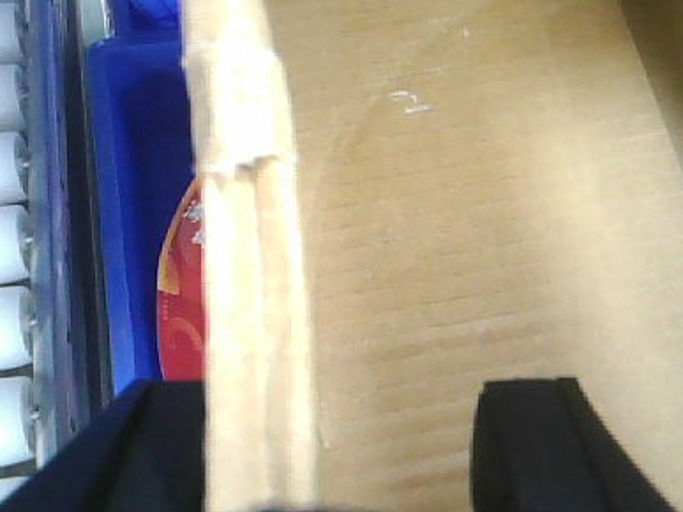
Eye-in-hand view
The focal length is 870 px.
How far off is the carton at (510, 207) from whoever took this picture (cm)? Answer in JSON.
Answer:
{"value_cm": 31.2}
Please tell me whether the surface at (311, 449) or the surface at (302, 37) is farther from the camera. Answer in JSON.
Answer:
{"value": "surface at (302, 37)"}
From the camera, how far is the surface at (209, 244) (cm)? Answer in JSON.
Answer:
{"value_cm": 10.1}
